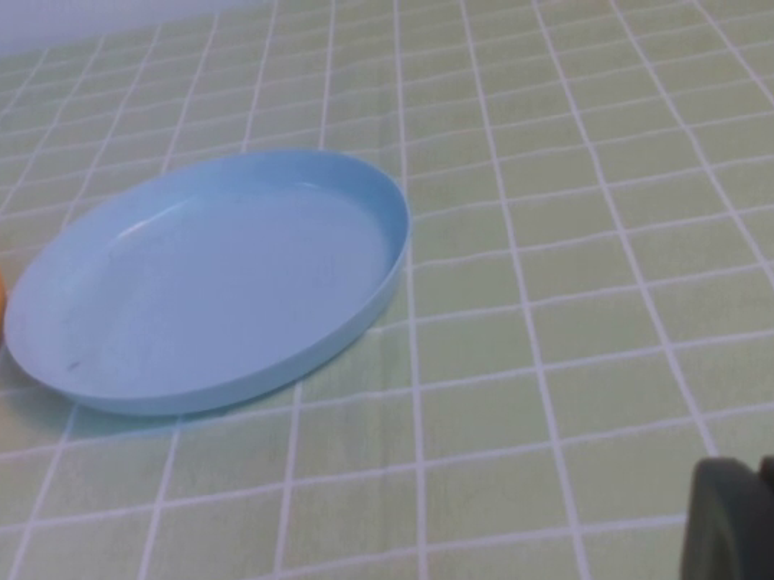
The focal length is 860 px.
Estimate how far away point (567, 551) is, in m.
0.270
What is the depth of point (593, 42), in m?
0.541
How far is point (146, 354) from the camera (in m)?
0.369
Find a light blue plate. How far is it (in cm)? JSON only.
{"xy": [210, 274], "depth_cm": 40.7}
